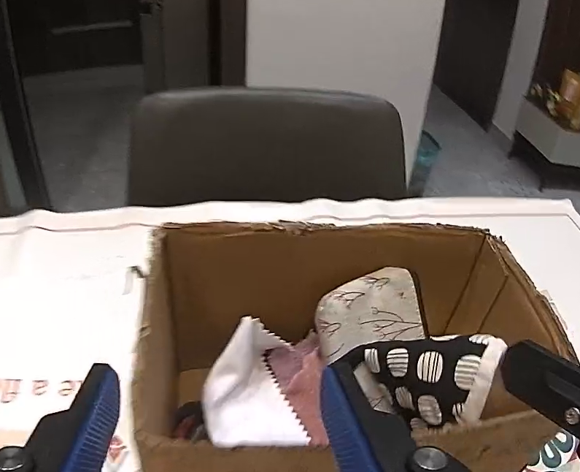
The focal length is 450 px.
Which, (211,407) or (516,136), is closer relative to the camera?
(211,407)

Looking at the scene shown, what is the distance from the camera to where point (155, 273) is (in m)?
0.239

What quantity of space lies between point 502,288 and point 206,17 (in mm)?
1256

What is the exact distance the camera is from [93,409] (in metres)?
0.094

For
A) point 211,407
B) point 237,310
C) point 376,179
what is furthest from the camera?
point 376,179

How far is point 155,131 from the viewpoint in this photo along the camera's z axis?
549 mm

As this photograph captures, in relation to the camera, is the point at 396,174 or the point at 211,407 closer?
the point at 211,407

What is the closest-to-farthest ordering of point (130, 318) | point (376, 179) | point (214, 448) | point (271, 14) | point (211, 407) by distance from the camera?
point (214, 448) < point (211, 407) < point (130, 318) < point (376, 179) < point (271, 14)

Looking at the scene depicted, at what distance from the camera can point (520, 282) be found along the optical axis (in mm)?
269

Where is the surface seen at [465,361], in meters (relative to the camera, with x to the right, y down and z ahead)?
(0.092, 0.062, 0.212)

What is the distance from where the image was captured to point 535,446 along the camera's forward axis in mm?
207

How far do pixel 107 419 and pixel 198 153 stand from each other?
0.495 metres

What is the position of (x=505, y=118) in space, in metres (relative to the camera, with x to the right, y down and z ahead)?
(1.378, -0.739, 2.532)

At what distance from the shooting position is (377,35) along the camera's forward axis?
123.6cm

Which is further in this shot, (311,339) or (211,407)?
(311,339)

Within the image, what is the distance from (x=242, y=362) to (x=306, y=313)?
7.2 cm

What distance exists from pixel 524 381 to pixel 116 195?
6.152ft

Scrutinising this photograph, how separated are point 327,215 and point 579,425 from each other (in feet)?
1.513

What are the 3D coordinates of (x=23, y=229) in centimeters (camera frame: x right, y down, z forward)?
(-32.3, -1.1, 47.9)

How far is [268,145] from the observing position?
584mm

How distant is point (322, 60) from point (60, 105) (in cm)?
202.4

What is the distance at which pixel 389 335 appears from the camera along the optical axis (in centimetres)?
29.1

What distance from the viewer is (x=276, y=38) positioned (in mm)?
1201
